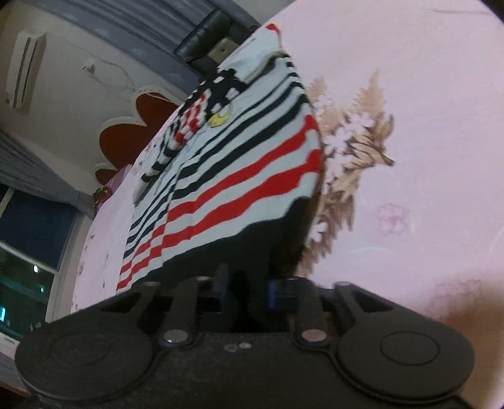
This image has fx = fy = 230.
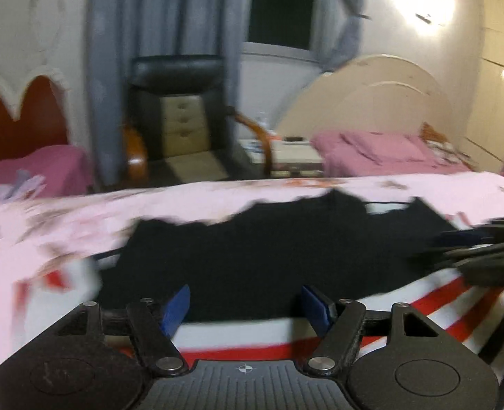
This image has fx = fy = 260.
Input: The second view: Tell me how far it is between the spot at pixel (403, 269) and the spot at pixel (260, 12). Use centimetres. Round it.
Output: Approx. 153 cm
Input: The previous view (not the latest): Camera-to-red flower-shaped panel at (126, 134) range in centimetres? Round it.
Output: Approx. 187 cm
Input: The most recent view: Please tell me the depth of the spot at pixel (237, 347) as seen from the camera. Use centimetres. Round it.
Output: Approx. 13 cm
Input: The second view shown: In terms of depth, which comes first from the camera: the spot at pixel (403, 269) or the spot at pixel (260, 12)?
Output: The spot at pixel (403, 269)
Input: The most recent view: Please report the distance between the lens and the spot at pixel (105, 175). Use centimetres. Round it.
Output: Approx. 124 cm
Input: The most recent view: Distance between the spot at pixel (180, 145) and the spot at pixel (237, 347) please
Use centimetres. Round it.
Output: Approx. 108 cm
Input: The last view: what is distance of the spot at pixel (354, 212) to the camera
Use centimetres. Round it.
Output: Approx. 26 cm
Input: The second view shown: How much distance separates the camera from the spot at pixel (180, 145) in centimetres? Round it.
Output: Approx. 111 cm
